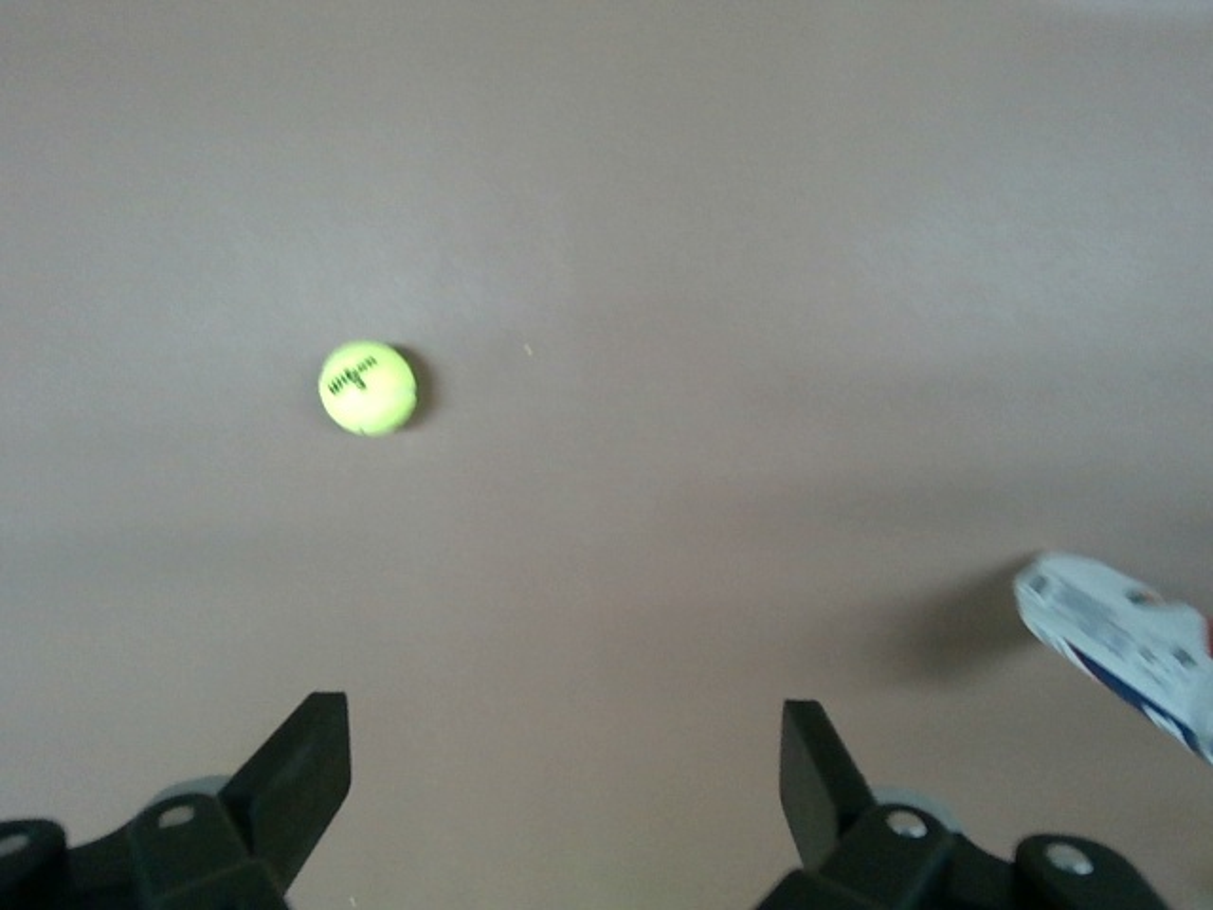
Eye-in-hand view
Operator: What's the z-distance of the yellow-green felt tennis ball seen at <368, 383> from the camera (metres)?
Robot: The yellow-green felt tennis ball seen at <368, 383> sits about 0.532 m away.
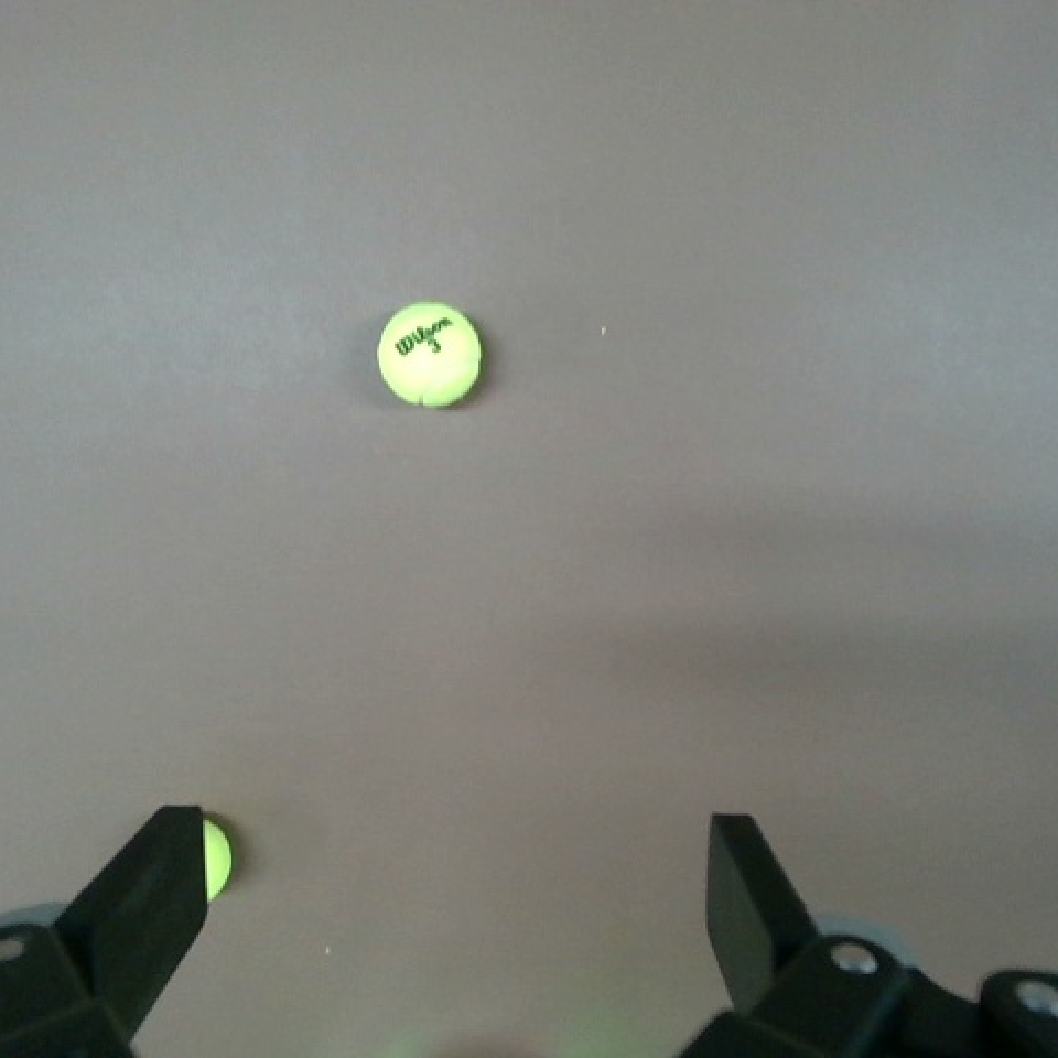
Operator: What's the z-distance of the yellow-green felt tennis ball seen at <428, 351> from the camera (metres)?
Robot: The yellow-green felt tennis ball seen at <428, 351> sits about 0.554 m away.
